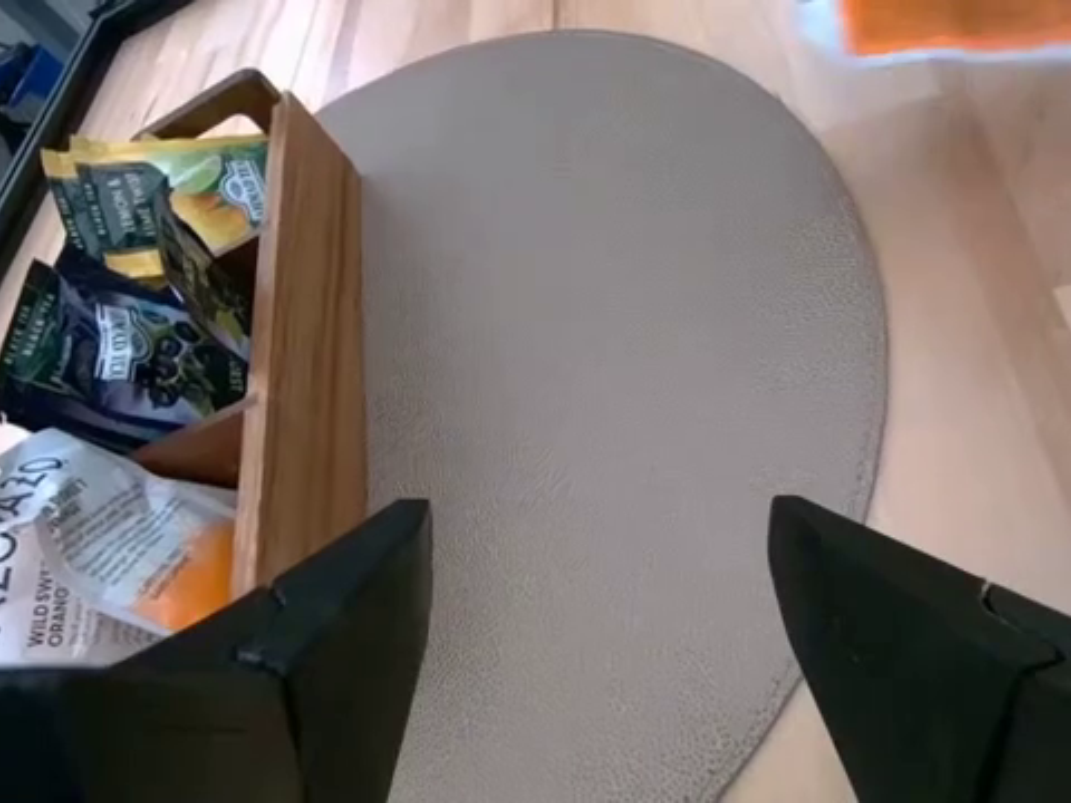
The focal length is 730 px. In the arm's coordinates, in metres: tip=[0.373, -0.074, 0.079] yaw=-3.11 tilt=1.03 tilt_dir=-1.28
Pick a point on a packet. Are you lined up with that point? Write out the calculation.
Packet: at (117, 371)
Spot straight below the gripper: (720, 670)
Offset right in the image: about -0.163 m
Offset up in the image: about 0.094 m
Image right, in the arm's axes = (cos(yaw), sin(yaw)) = (cos(-3.11), sin(-3.11)) = (-1.000, -0.032)
Image up, in the arm's axes = (-sin(yaw), cos(yaw)) = (0.032, -1.000)
Move = offset right * image right + offset up * image up = -0.163 * (-1.000, -0.032) + 0.094 * (0.032, -1.000) = (0.166, -0.089) m
Target = tip + move = (0.373, -0.074) + (0.166, -0.089) = (0.539, -0.163) m
Distance to move = sqrt(0.166^2 + (-0.089)^2) = 0.188 m
Lined up (within 0.02 m)? 0.188 >= 0.02, so no
